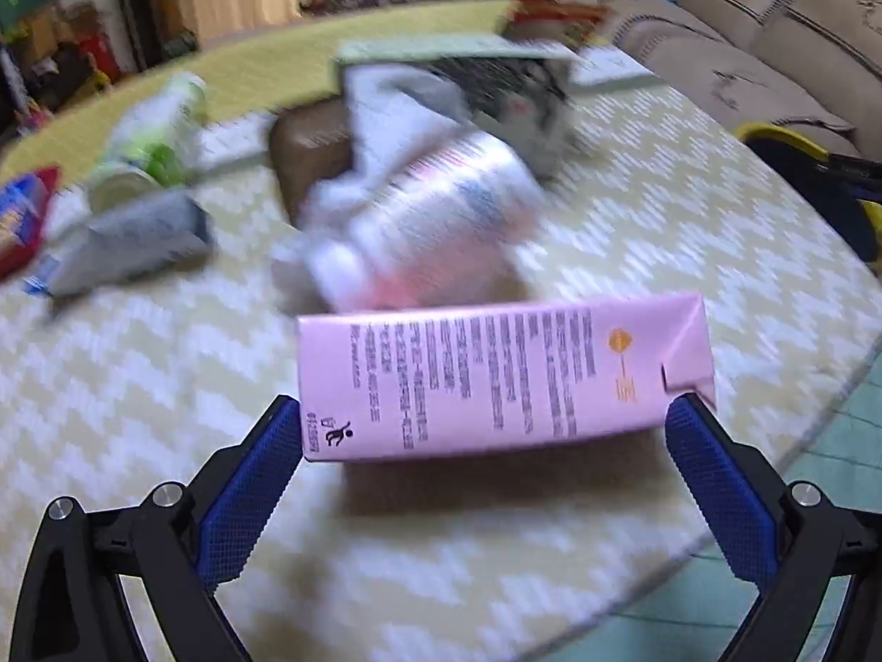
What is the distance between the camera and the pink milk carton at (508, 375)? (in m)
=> 0.111 m.
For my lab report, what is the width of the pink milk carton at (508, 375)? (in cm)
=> 3.8 cm.
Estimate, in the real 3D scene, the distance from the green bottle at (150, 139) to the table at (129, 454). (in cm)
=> 15.7 cm.
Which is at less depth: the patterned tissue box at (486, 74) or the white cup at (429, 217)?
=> The white cup.
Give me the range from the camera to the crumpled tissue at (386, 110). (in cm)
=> 15.9 cm.
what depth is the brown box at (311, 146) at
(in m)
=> 0.158 m.
